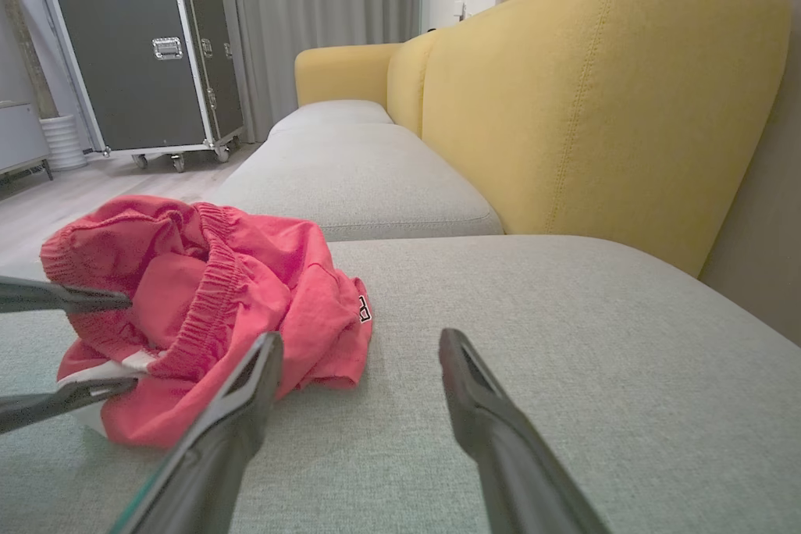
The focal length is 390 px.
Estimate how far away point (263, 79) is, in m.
3.198
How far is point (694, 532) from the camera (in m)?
0.166
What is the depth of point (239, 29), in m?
3.009
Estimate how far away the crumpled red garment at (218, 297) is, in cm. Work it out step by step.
True size ≈ 15.6 cm
Opposite edges: (71, 346), (332, 260)
Apparent size = sqrt((332 - 71)^2 + (346 - 260)^2) = 275 px
Depth = focal length * true size / apparent size = 390 * 15.6 / 275 = 22.1 cm
